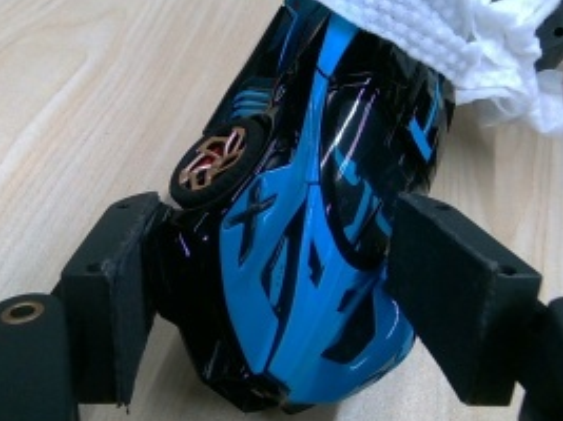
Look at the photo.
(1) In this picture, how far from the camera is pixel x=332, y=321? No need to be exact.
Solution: 0.09 m
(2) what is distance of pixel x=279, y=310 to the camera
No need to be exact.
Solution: 0.08 m
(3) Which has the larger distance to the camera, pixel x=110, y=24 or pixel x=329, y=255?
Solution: Pixel x=110, y=24
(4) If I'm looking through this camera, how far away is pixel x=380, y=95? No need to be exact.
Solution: 0.09 m
